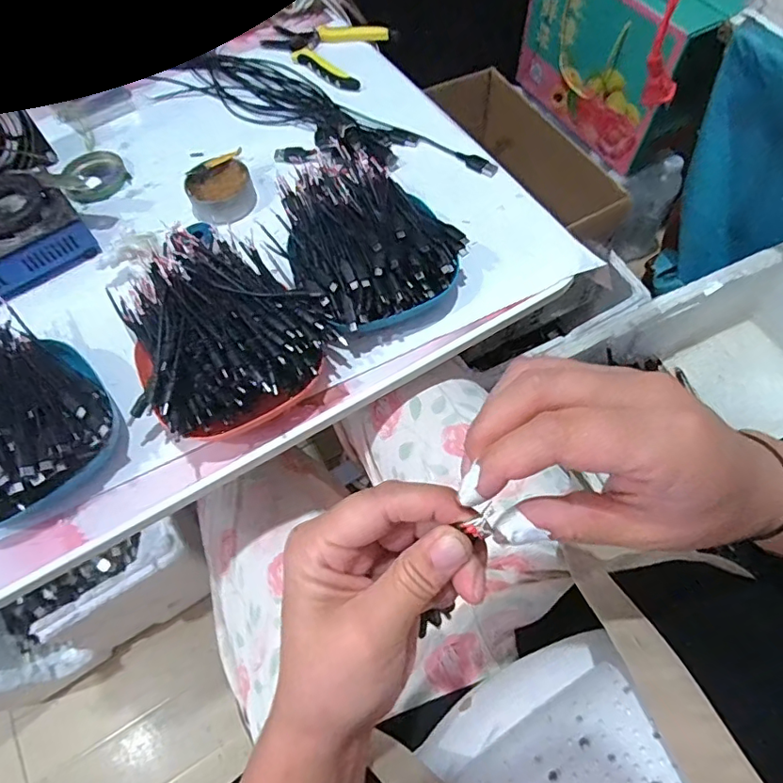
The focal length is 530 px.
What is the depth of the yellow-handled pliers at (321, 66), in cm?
65.1
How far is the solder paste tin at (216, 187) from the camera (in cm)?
53.3
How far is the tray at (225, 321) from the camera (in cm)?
42.6
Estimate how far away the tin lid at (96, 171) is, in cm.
56.7
